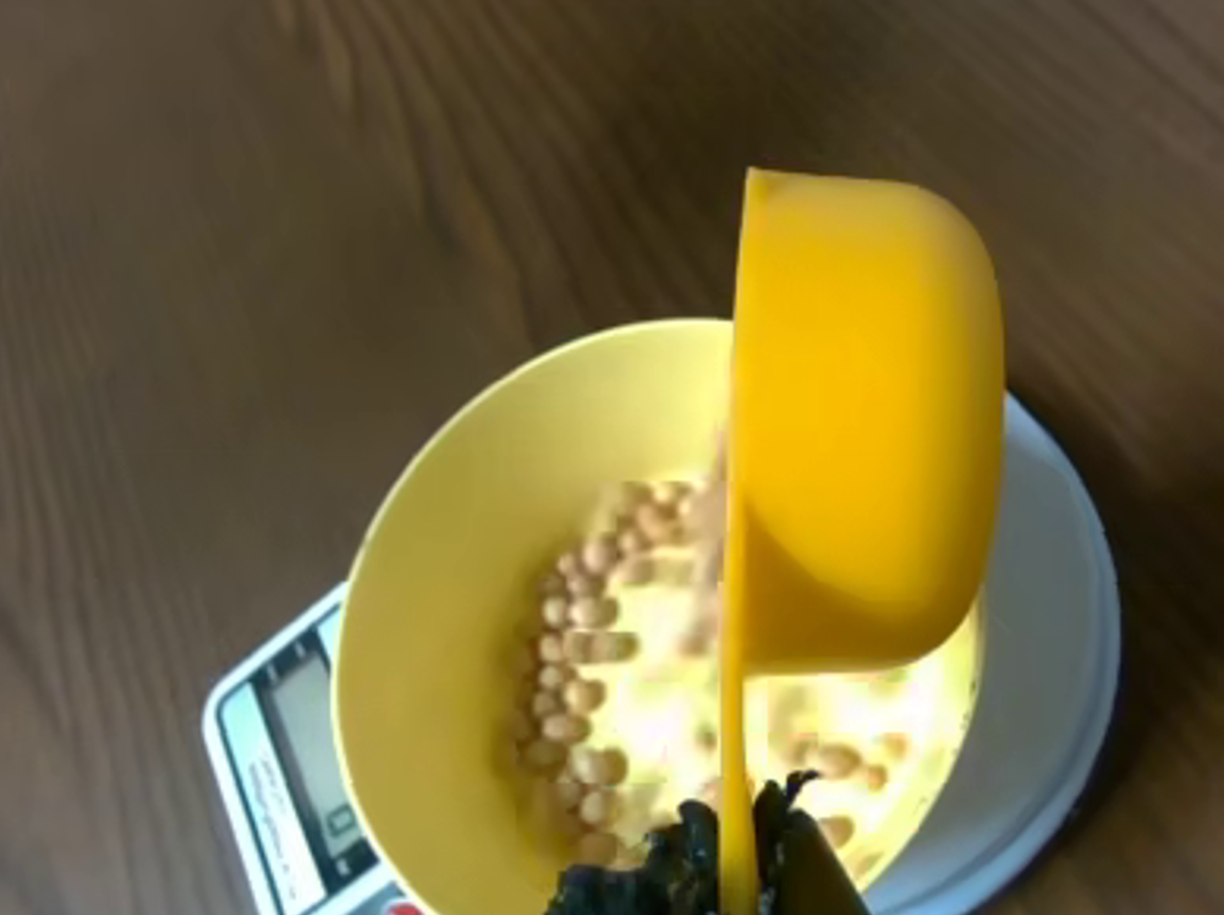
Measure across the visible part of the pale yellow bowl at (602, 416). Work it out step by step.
Real span: about 10.8 cm
Opposite edges: (435, 913), (574, 344)
Span in the image = sqrt((574 - 435)^2 + (913 - 344)^2) = 586 px
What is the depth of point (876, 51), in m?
0.325
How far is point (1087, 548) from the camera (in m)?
0.207
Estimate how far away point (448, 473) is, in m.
0.206
